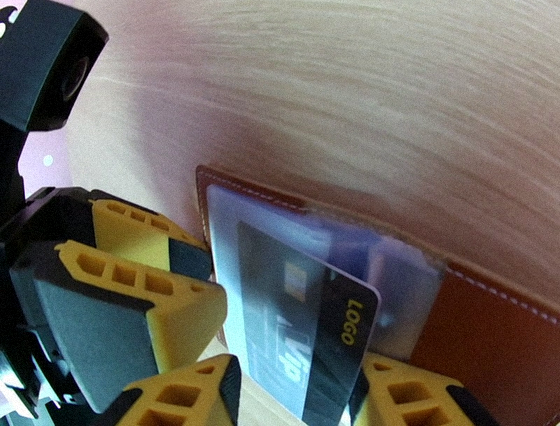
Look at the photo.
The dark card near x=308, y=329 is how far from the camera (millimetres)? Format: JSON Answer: {"result_mm": 88}
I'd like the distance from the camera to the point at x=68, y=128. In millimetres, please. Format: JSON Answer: {"result_mm": 335}
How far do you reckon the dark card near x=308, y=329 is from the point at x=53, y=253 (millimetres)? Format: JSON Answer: {"result_mm": 84}
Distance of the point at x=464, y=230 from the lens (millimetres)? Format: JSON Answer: {"result_mm": 61}
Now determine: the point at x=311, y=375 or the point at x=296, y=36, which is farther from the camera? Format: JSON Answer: {"result": "point at x=311, y=375"}
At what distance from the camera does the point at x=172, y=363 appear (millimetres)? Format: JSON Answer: {"result_mm": 79}
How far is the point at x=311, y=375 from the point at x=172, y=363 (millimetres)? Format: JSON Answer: {"result_mm": 47}
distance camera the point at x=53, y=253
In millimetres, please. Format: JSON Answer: {"result_mm": 65}
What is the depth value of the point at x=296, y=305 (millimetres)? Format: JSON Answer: {"result_mm": 89}
